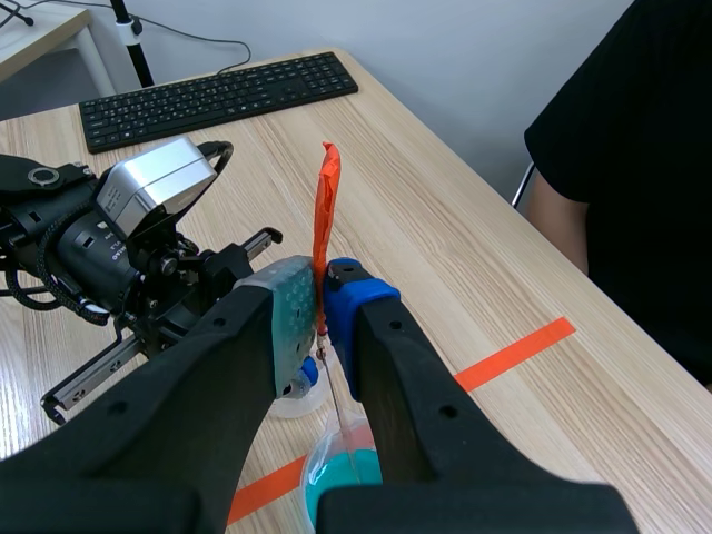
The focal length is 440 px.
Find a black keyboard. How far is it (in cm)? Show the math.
Position in the image: (151, 114)
Edges: (84, 129), (344, 69)
Span in pixels = √((344 - 84)² + (129 - 69)²) = 267 px
True span ≈ 41.7 cm
Depth = focal length × true span / span in pixels = 440 × 41.7 / 267 = 68.7 cm
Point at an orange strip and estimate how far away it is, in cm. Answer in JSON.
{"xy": [283, 481], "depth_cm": 36.0}
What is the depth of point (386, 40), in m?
0.791
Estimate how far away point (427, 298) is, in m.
0.478
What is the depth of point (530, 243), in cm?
53.1
